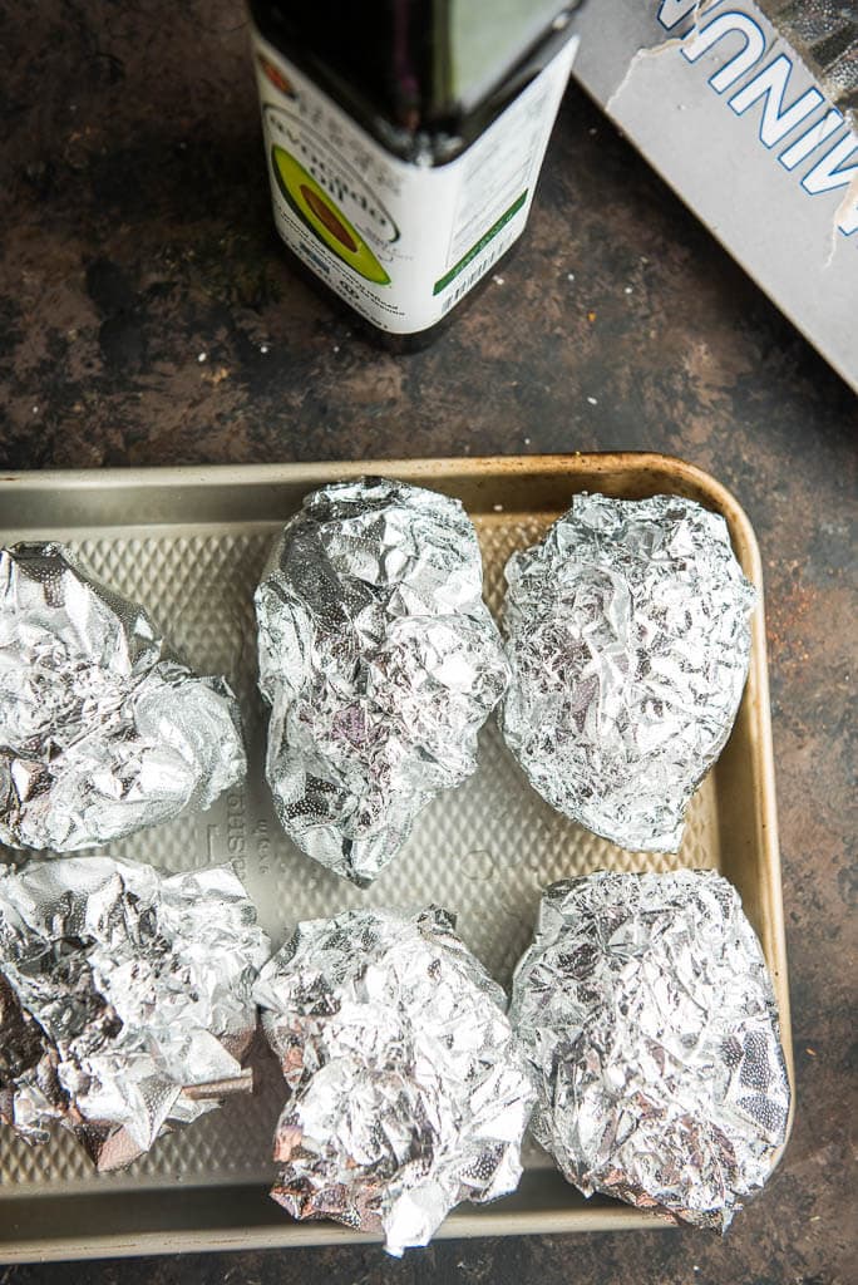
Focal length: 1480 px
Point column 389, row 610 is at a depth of 47.0 centimeters.
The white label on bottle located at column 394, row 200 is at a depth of 42.3 centimeters.
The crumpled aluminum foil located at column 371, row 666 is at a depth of 46.6 centimeters.
